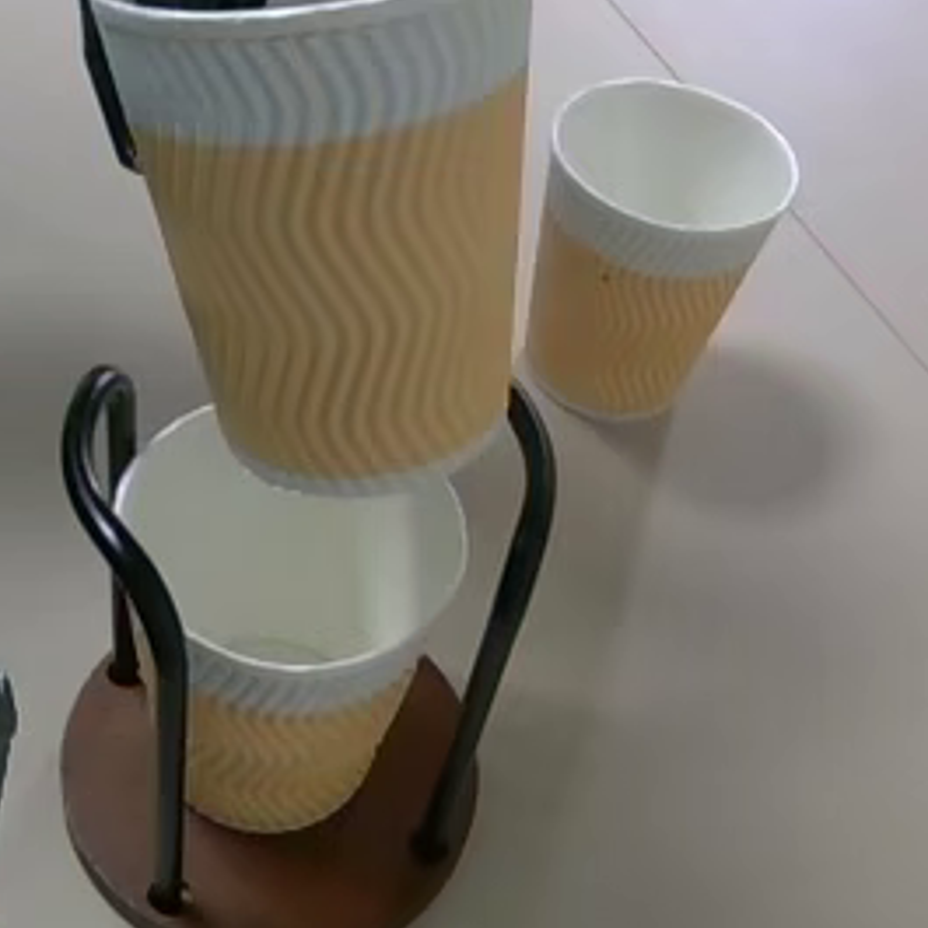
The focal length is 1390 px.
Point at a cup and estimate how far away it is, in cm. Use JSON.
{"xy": [670, 187], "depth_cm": 42.0}
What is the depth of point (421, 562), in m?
0.28
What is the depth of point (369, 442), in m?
0.23
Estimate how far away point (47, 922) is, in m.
0.32
